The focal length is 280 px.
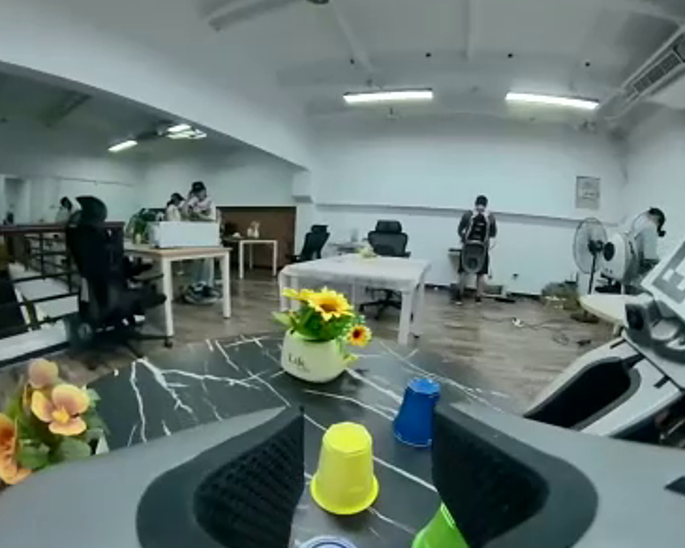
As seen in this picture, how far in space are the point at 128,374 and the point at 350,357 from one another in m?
0.43

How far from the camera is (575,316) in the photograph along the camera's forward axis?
3364 mm

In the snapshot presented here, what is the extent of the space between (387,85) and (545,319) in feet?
14.01

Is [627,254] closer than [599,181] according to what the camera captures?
Yes

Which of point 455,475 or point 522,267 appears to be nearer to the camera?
point 455,475

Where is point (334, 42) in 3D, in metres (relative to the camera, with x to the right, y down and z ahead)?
(-0.146, -3.069, 3.129)

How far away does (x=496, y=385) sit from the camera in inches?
19.69

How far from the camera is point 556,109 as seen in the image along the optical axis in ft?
11.68

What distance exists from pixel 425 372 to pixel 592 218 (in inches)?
187.32

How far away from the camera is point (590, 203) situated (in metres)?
3.75

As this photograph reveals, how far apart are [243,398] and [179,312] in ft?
10.21

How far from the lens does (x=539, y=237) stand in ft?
13.59

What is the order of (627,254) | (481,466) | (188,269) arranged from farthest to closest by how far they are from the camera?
(188,269) → (627,254) → (481,466)

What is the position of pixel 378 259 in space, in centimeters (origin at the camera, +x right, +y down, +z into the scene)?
(30.5, -12.2, 241.1)

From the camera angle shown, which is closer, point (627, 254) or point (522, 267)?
point (627, 254)

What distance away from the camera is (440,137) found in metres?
4.46

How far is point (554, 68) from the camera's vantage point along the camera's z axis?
276.5 cm

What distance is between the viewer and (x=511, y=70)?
3.10m

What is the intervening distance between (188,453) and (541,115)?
570.8cm

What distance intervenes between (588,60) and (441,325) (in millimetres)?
4052

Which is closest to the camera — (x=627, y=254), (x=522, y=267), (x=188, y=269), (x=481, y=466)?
(x=481, y=466)

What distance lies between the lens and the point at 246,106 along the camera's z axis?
3.52 m

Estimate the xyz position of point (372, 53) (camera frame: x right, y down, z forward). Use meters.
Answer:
(0.369, -3.036, 3.286)
